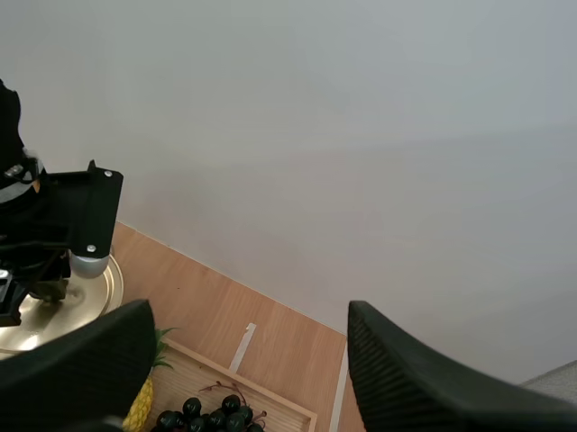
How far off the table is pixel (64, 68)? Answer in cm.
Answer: ~24.5 cm
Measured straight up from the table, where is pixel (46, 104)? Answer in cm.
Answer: ~17.6 cm
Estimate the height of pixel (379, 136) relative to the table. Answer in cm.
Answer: ~34.6 cm
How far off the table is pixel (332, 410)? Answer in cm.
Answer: ~0.0 cm
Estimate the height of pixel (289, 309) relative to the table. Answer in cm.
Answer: ~0.0 cm
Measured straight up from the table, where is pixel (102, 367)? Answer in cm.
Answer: ~40.9 cm
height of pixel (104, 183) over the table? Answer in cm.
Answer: ~25.0 cm
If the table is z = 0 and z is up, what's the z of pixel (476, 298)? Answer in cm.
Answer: ~20.6 cm
